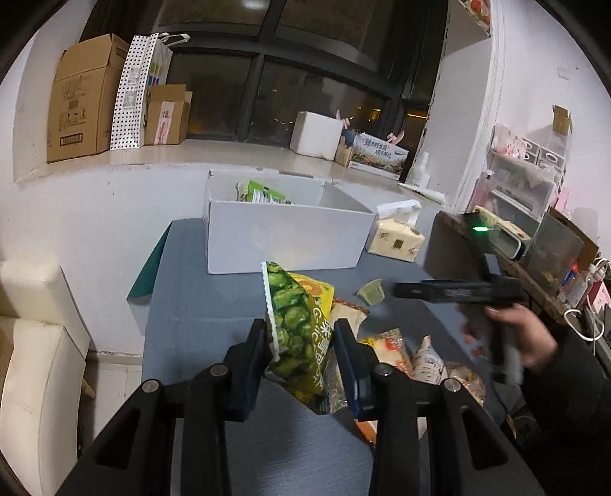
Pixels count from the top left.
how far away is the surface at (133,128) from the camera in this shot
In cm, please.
49.0
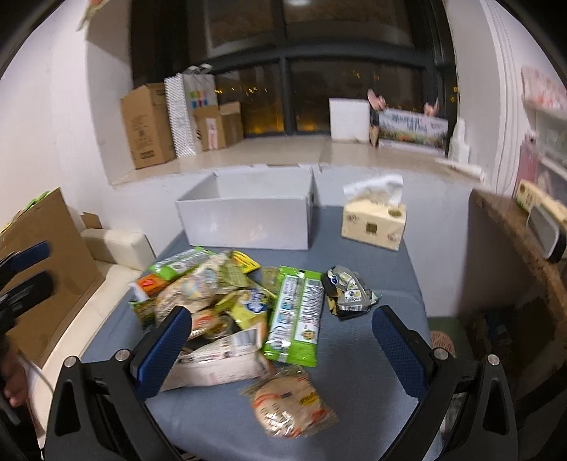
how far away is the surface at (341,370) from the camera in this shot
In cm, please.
24.1
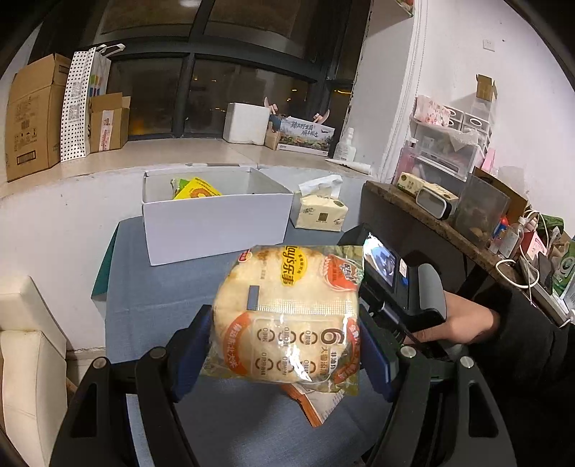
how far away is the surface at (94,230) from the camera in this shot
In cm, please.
40.7
